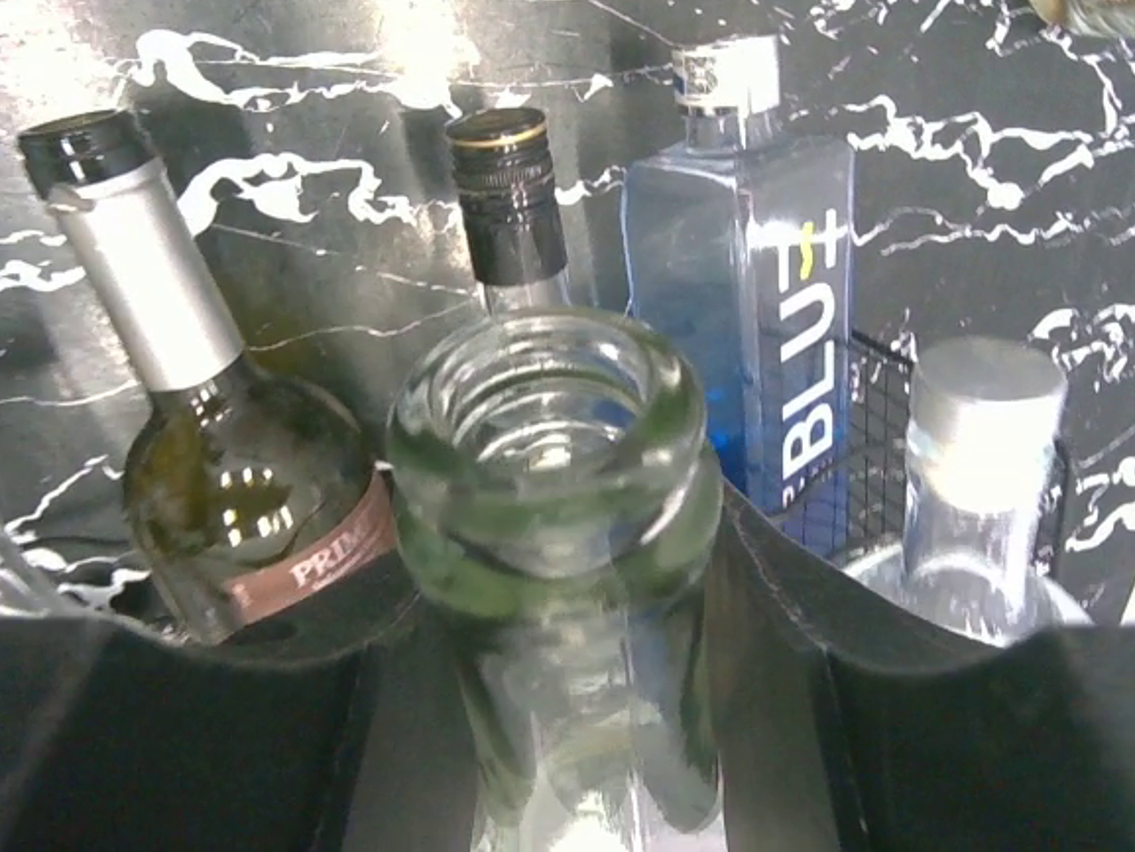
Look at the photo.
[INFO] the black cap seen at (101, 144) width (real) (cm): 1.7
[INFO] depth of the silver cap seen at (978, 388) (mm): 174
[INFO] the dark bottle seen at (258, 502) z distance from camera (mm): 226
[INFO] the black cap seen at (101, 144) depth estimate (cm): 18.2
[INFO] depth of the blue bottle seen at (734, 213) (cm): 23.2
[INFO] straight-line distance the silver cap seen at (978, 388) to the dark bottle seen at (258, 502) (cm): 19.7
